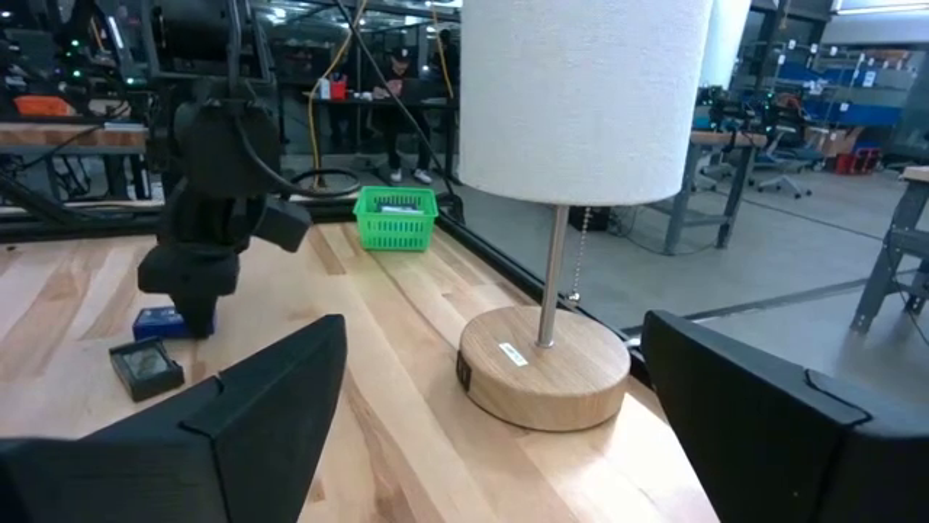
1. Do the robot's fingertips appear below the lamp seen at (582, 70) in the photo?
Yes
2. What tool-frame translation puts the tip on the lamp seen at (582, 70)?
55 millimeters right, then 63 millimeters up, then 175 millimeters forward
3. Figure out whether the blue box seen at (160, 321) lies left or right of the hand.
Left
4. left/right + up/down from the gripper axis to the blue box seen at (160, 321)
271 millimeters left, then 137 millimeters down
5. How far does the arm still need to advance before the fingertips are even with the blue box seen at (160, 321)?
267 millimeters
